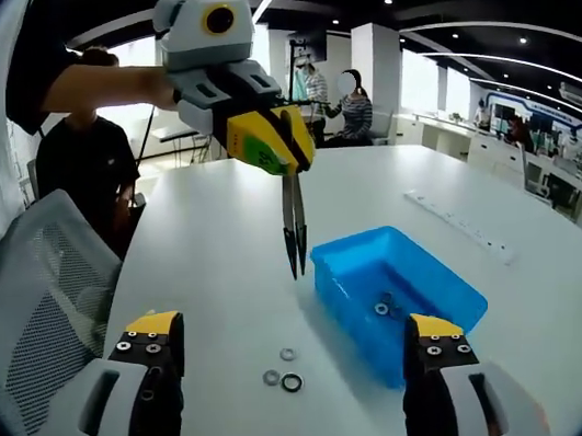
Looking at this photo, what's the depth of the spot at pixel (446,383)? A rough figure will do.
6 cm.
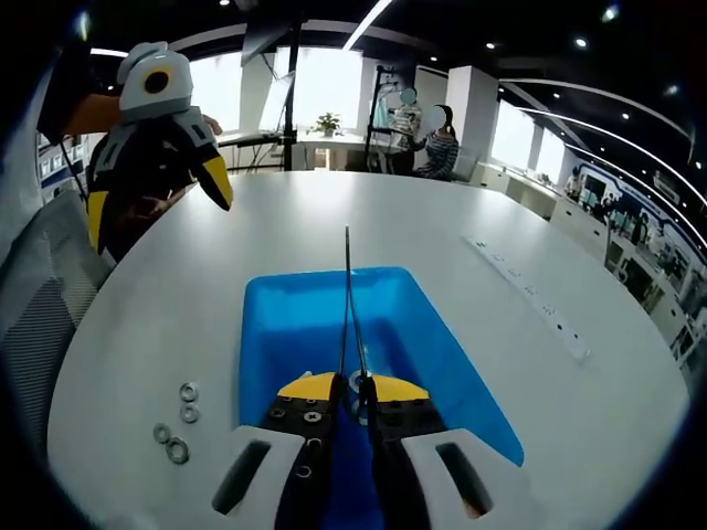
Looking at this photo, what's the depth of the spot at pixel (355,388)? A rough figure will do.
15 cm.
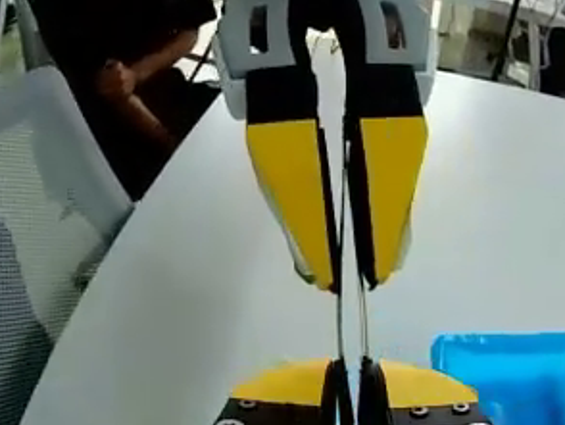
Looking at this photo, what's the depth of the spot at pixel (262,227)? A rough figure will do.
37 cm.
